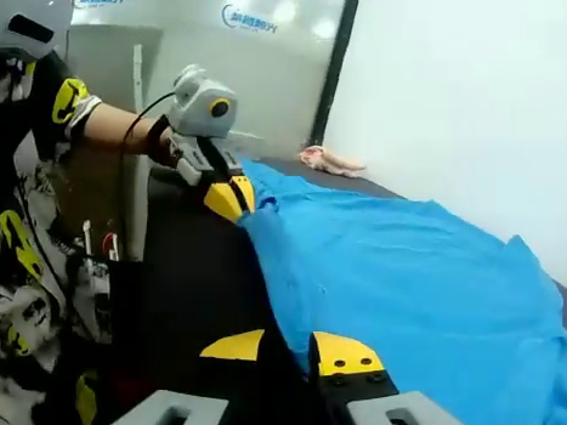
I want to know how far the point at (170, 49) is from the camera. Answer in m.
0.762 m
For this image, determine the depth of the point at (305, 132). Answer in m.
1.155 m
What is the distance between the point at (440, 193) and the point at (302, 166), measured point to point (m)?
0.422 m
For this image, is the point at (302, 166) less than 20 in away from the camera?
no
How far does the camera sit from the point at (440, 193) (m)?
0.631 m
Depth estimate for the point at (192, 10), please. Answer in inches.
28.2 in
